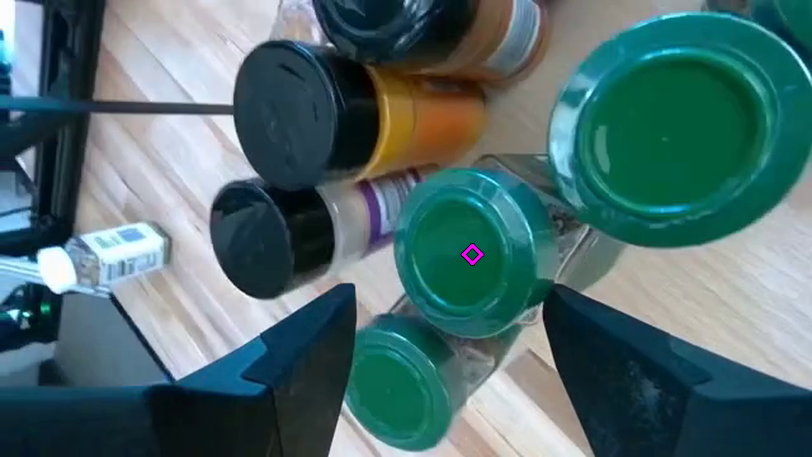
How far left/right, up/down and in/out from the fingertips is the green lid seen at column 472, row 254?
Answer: 0.004 meters right, then 0.015 meters up, then 0.005 meters back
